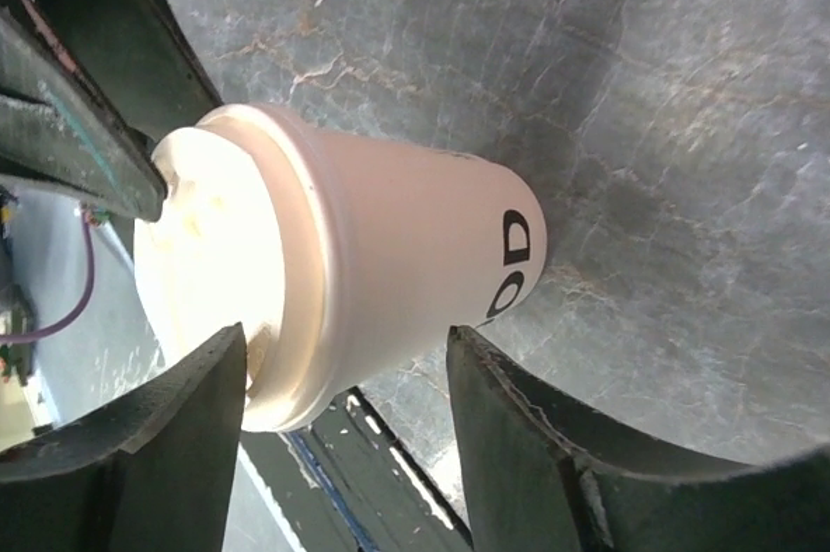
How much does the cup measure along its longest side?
Around 11.3 cm
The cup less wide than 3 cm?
No
